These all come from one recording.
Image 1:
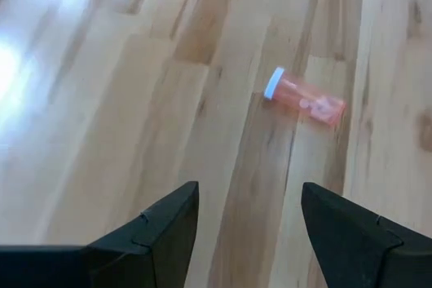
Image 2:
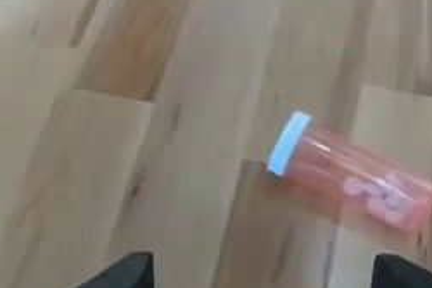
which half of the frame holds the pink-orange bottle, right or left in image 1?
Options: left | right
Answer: right
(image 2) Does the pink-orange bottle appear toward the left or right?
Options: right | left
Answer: right
